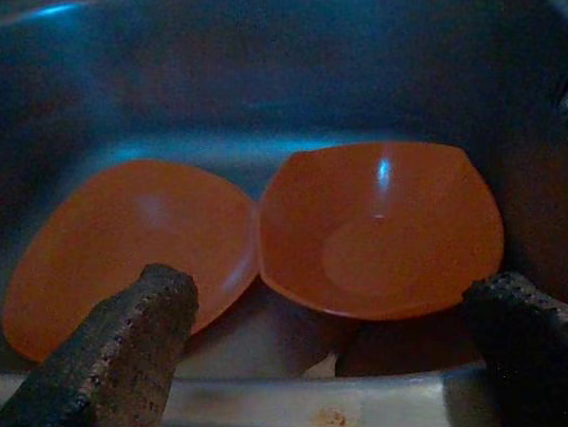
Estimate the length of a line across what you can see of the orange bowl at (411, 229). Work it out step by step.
True size ≈ 17.8 cm
Opposite edges: (259, 236), (501, 225)
Size in pixels = √((501 − 259)² + (236 − 225)²) = 242 px
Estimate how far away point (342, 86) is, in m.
0.39
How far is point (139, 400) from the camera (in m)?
0.07
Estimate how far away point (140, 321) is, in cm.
7.2
